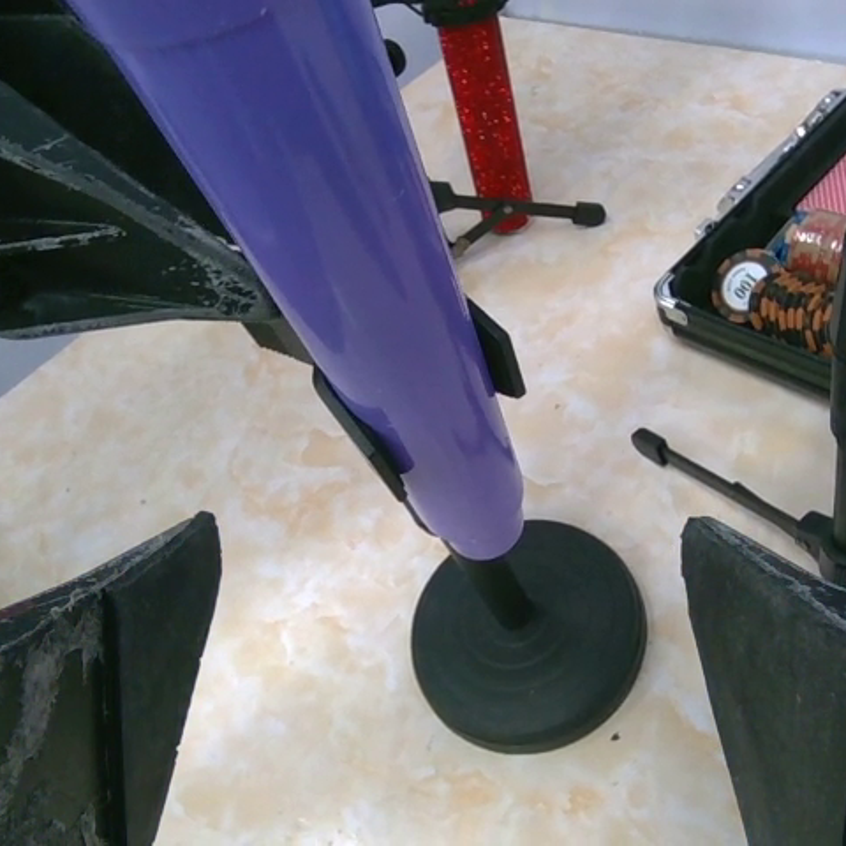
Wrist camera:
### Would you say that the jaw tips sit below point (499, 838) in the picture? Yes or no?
No.

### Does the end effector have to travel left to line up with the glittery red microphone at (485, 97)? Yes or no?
No

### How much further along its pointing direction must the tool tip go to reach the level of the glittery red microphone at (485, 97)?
The glittery red microphone at (485, 97): 390mm.

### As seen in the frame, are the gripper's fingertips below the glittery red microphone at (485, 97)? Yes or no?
Yes.

